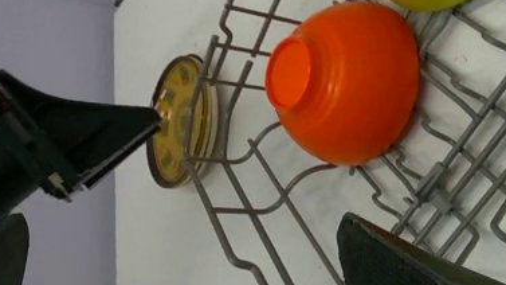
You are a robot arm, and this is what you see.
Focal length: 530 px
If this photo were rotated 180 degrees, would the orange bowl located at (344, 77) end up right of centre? no
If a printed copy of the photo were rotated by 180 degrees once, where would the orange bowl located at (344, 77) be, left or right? left
